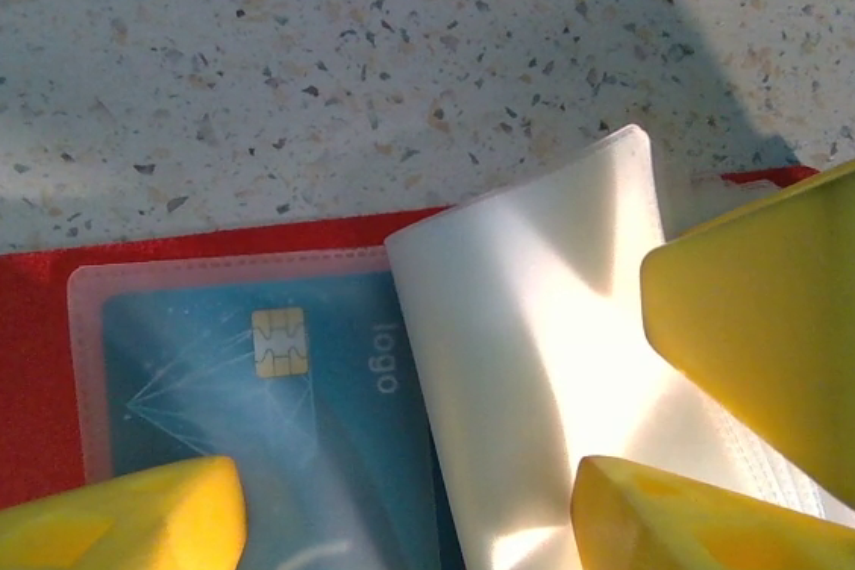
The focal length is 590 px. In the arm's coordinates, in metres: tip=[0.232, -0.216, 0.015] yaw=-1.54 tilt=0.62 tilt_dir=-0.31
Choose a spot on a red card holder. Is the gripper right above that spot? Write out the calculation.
Red card holder: at (15, 363)
Spot straight below the gripper: (393, 477)
Offset right in the image ≈ -0.059 m
Offset up in the image ≈ 0.020 m
Image right, in the arm's axes = (cos(yaw), sin(yaw)) = (cos(-1.54), sin(-1.54)) = (0.031, -1.000)
Image up, in the arm's axes = (-sin(yaw), cos(yaw)) = (1.000, 0.031)
Move = offset right × image right + offset up × image up = -0.059 × (0.031, -1.000) + 0.020 × (1.000, 0.031) = (0.018, 0.060) m
Target = tip + move = (0.232, -0.216) + (0.018, 0.060) = (0.250, -0.156) m
Distance to move = √(0.018² + 0.060²) = 0.063 m
Lined up (within 0.02 m)? 0.063 ≥ 0.02, so no
